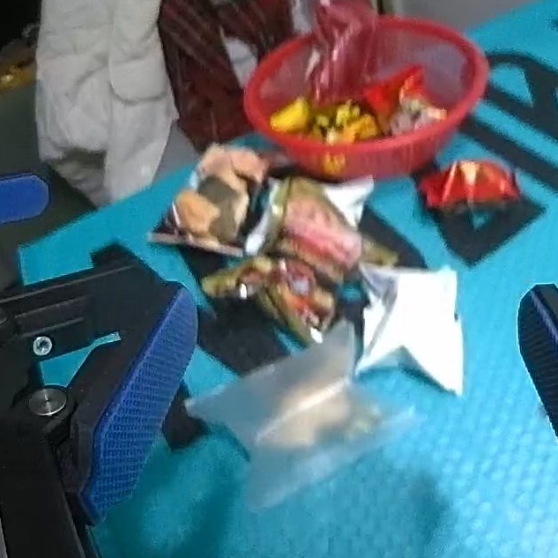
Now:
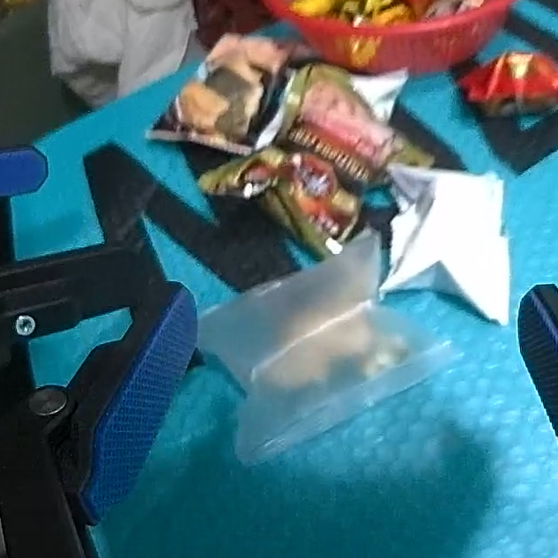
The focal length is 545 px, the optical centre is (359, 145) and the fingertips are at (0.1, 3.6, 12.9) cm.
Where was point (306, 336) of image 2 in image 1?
[298, 409]
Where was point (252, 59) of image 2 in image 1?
[238, 168]
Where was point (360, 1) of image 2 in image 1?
[331, 115]
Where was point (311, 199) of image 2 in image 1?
[296, 297]
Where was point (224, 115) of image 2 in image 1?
[216, 220]
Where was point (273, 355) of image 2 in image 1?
[271, 425]
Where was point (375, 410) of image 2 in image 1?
[356, 465]
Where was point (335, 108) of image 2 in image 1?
[313, 219]
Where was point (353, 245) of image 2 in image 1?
[332, 334]
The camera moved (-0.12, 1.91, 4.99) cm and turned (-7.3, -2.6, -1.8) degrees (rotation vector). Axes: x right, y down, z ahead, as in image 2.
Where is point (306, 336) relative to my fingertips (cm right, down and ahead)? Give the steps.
Same point in image 1: (298, 409)
Lens distortion: too large to triangulate
Depth ~ 20.8 cm
Right of the camera ~ -2.1 cm
Down from the camera ~ 7.6 cm
Offset = (right, down, depth) - fingertips = (-2.1, 7.6, 20.8) - (0.1, 3.6, 12.9) = (-2.2, 4.0, 7.9) cm
Between the fingers? no
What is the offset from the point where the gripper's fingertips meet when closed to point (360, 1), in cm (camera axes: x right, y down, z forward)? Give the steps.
Same point in image 1: (331, 115)
Lens distortion: too large to triangulate
Depth ~ 33.7 cm
Right of the camera ~ 0.1 cm
Down from the camera ~ -9.2 cm
Offset = (right, down, depth) - fingertips = (0.1, -9.2, 33.7) - (0.1, 3.6, 12.9) = (0.0, -12.8, 20.8) cm
Between the fingers? no
